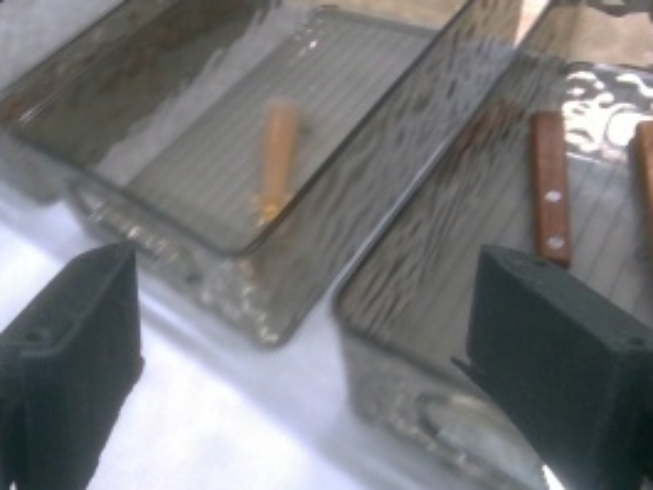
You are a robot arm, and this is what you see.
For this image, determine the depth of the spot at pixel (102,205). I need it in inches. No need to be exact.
around 10 in
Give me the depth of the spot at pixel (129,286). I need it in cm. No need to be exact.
around 9 cm
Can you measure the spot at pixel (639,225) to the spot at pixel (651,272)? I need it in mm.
around 26 mm
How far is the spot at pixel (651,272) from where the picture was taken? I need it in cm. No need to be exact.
around 25 cm
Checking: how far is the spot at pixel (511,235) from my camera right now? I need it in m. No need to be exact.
around 0.27 m
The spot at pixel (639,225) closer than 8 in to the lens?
no
